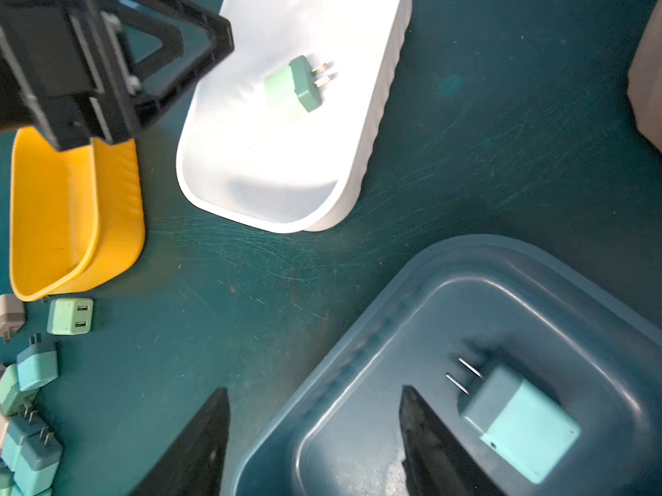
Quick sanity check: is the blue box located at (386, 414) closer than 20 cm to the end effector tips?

yes

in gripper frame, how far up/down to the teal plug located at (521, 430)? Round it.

down: 7 cm

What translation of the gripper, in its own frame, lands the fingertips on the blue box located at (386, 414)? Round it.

right: 5 cm, down: 11 cm, forward: 8 cm

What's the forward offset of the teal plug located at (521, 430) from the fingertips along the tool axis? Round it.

~4 cm

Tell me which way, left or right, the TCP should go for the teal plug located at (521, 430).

right

